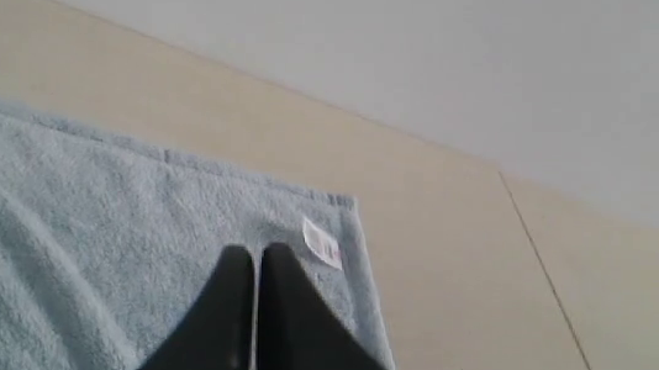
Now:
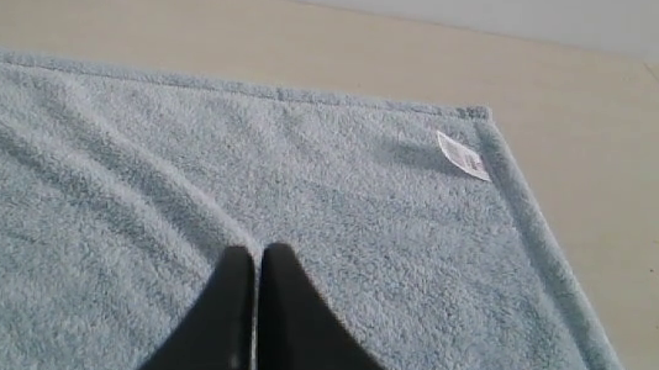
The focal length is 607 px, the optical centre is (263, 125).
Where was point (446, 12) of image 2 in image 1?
[339, 95]
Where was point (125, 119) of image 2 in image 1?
[1, 161]
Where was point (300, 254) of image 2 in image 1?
[148, 330]
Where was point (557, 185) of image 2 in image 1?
[400, 283]
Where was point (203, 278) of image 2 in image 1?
[44, 345]
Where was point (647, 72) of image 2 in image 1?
[502, 180]
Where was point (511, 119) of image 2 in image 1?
[375, 211]
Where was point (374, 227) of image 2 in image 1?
hidden
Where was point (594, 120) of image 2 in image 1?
[446, 222]
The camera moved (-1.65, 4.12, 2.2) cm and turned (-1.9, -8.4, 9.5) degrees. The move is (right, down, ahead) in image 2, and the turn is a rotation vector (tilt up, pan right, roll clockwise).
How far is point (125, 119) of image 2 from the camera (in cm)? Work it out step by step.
In image 1: (1, 161)
Lens distortion: small
Corrected for the turn = (1, 161) rotated by (1.9, 8.4, -9.5) degrees = (108, 173)
Shift in y = 173 - 119 = 54 px
Pixels from centre = 173 - 125 = 48 px
Depth = (focal length * move down - pixels from centre * move ahead) / shift = (607 * 4.12 - 48 * 2.2) / 54 = (2500.84 - 105.6) / 54 = 2395.24 / 54 = 44.4 cm
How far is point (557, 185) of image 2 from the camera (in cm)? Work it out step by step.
In image 1: (400, 283)
Lens distortion: small
Corrected for the turn = (400, 283) rotated by (1.9, 8.4, -9.5) degrees = (520, 236)
Shift in y = 236 - 185 = 51 px
Pixels from centre = 236 - 125 = 111 px
Depth = (focal length * move down - pixels from centre * move ahead) / shift = (607 * 4.12 - 111 * 2.2) / 51 = (2500.84 - 244.2) / 51 = 2256.64 / 51 = 44.2 cm
